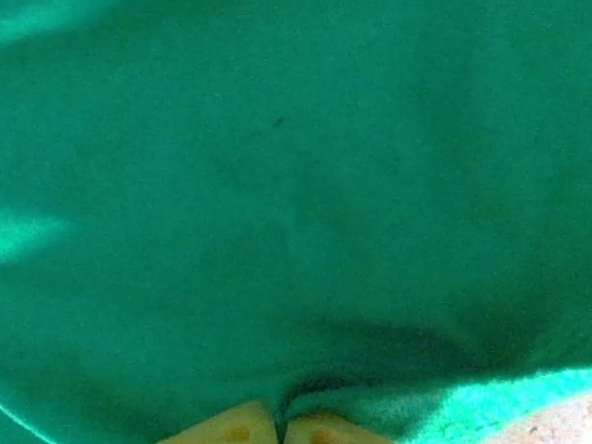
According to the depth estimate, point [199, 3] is 12.2 centimeters from the camera.
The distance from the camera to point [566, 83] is 10.5 centimeters.
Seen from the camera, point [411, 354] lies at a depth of 11.1 centimeters.
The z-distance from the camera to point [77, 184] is 13.0 centimeters.
